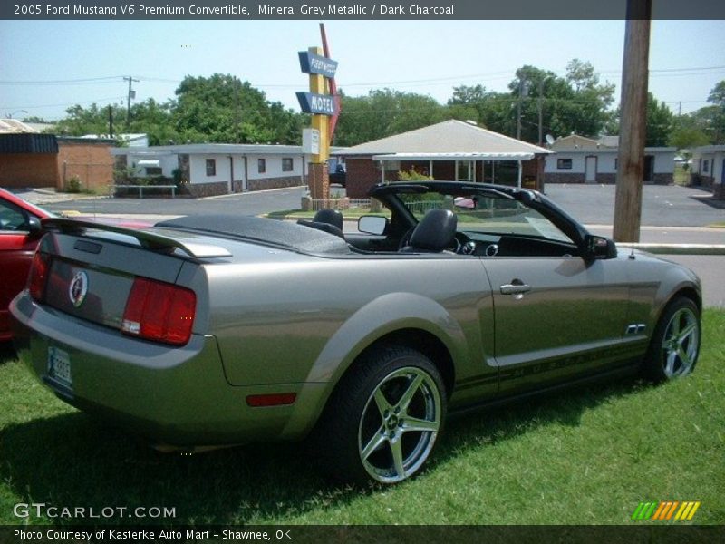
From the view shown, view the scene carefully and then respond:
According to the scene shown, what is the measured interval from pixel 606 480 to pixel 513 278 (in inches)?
44.1

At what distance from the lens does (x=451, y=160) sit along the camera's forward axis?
39750 millimetres

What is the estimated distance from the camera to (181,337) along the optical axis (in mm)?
2891

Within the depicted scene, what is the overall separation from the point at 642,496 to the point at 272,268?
2.04 meters

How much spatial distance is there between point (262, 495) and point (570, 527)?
4.46ft

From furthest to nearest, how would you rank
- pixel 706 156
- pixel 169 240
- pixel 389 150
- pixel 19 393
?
pixel 706 156
pixel 389 150
pixel 19 393
pixel 169 240

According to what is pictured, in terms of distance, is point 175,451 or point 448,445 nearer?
point 175,451

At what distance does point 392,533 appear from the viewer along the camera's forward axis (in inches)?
120

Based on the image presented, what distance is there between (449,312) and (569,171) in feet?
199

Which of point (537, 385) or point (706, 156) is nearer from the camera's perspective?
point (537, 385)

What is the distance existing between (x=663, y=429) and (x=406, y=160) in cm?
3646

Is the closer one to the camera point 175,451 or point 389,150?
point 175,451

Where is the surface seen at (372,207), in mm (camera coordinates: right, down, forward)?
(449, -3059, 34969)

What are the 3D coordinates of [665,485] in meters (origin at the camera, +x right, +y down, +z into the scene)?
(1.47, 1.04, 3.59)

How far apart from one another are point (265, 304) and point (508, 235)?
8.20 ft

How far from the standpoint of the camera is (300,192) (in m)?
50.5

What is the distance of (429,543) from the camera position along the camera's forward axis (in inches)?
118

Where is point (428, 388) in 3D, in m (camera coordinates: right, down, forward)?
(0.32, 0.57, 3.61)

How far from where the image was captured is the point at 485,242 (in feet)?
16.6

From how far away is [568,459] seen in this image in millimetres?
3883

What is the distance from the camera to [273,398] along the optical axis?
3.05m

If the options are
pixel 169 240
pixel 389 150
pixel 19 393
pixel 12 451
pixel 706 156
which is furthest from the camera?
pixel 706 156

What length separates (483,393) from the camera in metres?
3.94
